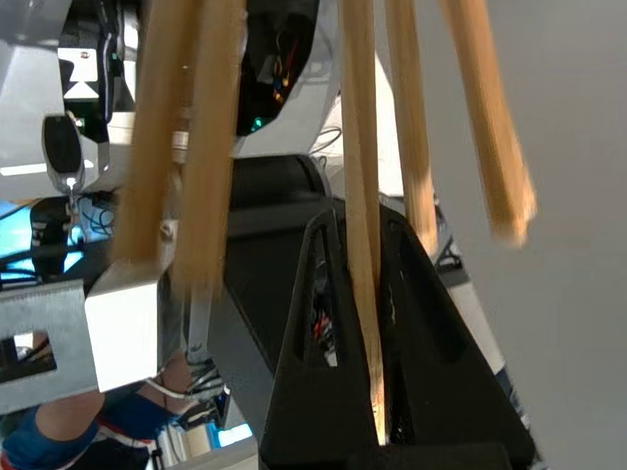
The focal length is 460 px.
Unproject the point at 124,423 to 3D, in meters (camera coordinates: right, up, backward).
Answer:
(-0.534, -0.532, -1.279)

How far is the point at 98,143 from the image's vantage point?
685 mm

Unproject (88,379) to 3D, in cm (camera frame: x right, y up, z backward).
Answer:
(-19.6, -12.6, -39.5)

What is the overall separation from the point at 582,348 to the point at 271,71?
66.9cm

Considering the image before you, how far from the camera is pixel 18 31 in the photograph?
471mm

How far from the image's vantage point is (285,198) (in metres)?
0.454

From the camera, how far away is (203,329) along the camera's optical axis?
16.53 inches

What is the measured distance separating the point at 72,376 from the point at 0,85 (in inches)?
13.97

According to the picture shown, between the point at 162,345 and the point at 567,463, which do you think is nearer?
the point at 567,463

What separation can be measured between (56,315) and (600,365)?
335mm

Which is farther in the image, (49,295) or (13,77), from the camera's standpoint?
(13,77)

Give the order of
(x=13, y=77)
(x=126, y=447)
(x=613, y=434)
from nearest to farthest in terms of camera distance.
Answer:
(x=613, y=434)
(x=13, y=77)
(x=126, y=447)

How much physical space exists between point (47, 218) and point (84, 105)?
71.1cm

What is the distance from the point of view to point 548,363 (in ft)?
0.458

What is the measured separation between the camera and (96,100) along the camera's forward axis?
2.129ft

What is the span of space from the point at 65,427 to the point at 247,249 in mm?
959

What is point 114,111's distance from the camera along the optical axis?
2.564 feet

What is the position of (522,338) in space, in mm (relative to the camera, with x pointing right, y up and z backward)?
(65, -33, -144)

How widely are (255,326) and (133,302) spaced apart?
9.7cm

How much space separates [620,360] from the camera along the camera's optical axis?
129 mm

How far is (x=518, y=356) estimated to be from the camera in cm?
14.4

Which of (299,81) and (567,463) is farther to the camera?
(299,81)

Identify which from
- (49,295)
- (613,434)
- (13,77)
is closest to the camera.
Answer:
(613,434)
